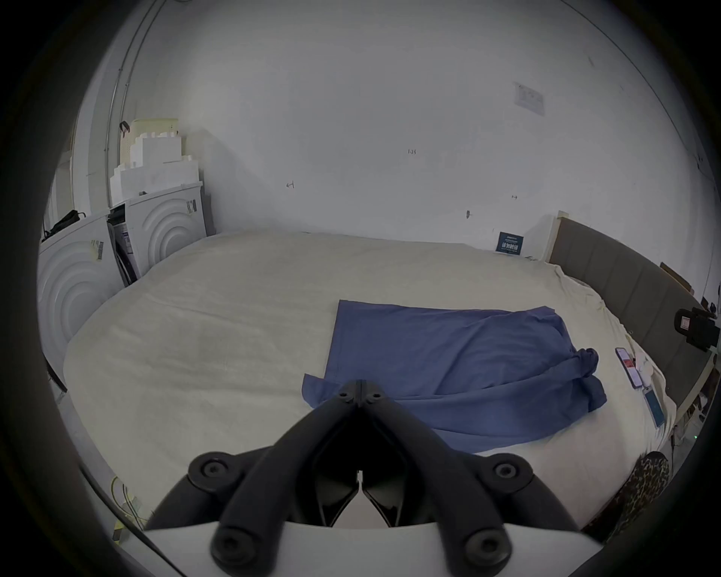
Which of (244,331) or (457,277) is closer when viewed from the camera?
(244,331)

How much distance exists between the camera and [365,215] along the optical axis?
3.571ft

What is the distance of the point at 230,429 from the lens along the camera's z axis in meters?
0.222

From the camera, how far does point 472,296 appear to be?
0.571 meters

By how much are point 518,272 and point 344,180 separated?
95.3cm

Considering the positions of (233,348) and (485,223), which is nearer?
(233,348)

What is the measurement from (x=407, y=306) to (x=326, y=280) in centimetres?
24.2

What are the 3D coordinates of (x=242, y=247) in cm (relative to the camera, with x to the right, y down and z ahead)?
(-51.7, -18.1, 82.5)

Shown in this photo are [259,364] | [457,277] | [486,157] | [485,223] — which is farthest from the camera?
[485,223]

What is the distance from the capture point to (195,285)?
540 millimetres

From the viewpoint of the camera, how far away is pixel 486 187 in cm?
91.9

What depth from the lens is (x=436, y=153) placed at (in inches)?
34.68

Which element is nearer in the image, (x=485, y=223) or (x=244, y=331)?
(x=244, y=331)

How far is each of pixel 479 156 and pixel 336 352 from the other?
1.135 meters

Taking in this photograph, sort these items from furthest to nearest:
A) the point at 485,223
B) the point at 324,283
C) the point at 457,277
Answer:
the point at 485,223 > the point at 457,277 > the point at 324,283

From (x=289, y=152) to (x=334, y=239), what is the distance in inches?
22.30

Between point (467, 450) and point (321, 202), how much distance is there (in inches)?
45.97

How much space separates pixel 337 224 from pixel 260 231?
430 millimetres

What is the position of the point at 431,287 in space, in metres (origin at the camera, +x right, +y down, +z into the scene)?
(0.208, -0.006, 0.606)

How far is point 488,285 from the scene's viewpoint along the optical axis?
25.08 inches

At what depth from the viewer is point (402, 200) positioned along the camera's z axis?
3.368 feet

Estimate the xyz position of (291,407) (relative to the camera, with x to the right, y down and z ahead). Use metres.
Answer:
(-0.103, 0.175, 0.273)

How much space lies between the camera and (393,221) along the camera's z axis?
1083mm
